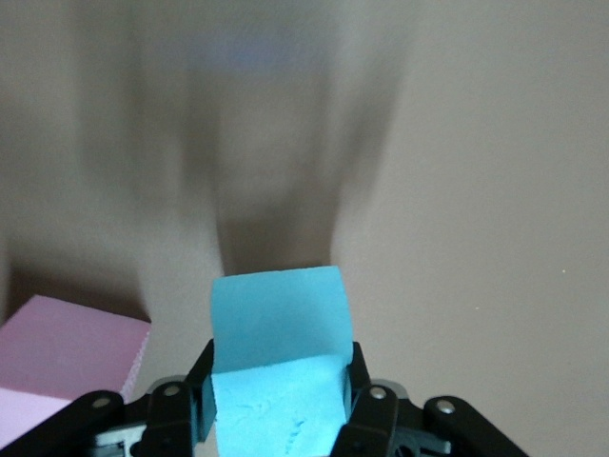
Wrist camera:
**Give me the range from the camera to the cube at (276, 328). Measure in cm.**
approximately 14.5 centimeters

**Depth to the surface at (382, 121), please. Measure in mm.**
approximately 180 millimeters

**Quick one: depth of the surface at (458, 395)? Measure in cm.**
approximately 26.7 centimeters

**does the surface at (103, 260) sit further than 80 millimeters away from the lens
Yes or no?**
yes

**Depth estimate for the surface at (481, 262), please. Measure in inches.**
approximately 8.7 inches

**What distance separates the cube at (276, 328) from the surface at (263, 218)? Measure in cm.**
approximately 6.8 centimeters

